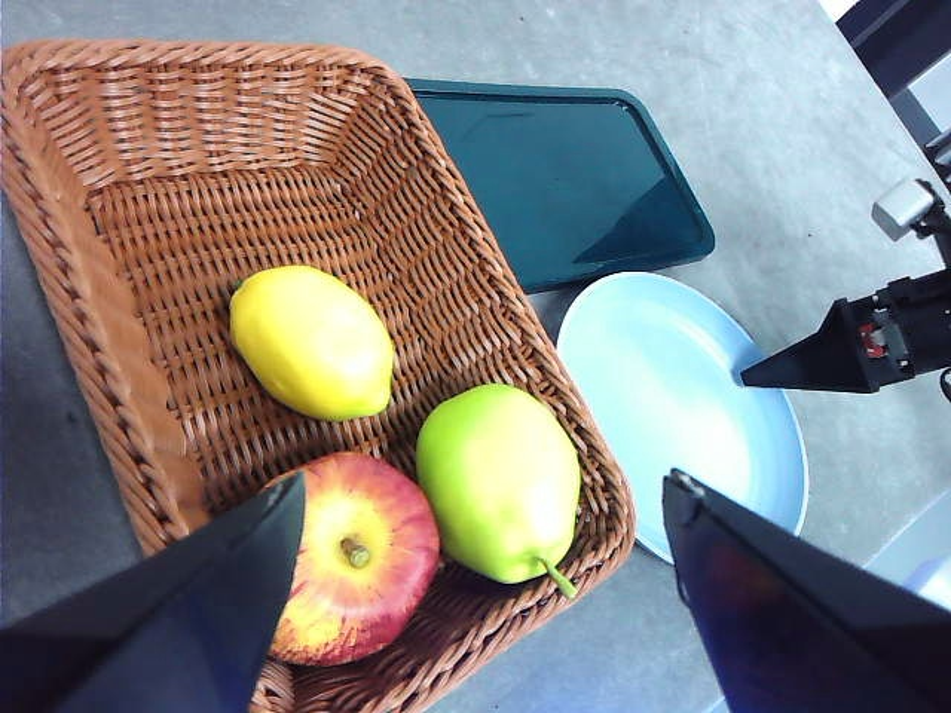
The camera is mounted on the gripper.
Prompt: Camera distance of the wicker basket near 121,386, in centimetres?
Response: 22.9 cm

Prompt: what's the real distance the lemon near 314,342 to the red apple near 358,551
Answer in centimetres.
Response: 8.7 cm

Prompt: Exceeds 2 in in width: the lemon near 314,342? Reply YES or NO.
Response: YES

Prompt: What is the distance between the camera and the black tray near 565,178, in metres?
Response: 0.489 m

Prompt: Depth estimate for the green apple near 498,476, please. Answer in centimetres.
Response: 26.2 cm

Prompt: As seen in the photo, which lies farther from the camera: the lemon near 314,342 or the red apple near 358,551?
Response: the lemon

